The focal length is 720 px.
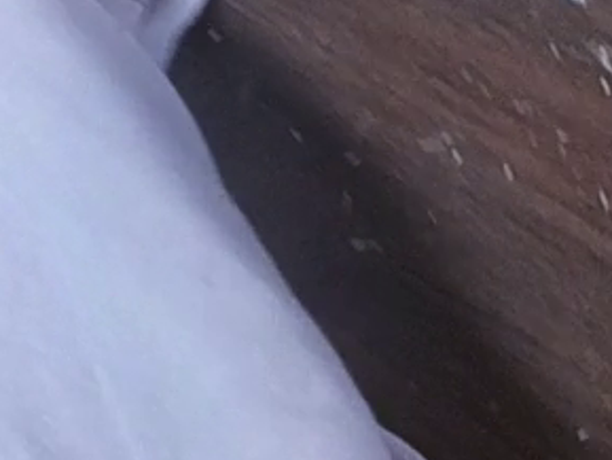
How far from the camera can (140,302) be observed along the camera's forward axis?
0.332ft

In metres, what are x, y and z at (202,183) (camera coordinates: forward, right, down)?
(0.101, -0.015, -0.007)

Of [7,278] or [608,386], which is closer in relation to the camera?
[608,386]

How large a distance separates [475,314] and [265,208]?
0.034m

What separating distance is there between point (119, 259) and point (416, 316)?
0.143ft

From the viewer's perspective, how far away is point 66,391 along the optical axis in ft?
0.353

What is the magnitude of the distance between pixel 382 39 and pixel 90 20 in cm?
4.7

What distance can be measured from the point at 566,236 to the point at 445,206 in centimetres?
1.7

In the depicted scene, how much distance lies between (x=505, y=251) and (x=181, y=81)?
2.25 inches

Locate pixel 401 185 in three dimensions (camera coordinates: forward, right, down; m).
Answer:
(0.101, 0.013, -0.006)

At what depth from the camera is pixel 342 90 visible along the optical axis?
0.106m

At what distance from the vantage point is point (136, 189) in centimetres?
10.3

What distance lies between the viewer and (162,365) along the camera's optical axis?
0.099m

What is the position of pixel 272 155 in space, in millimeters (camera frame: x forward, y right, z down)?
(107, -5, -11)

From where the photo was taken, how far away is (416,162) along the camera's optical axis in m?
0.101

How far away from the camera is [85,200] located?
10.7cm

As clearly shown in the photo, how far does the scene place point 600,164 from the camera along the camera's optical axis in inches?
3.67

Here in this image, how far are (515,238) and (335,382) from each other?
0.102 feet

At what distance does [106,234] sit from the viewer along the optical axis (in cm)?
10.5
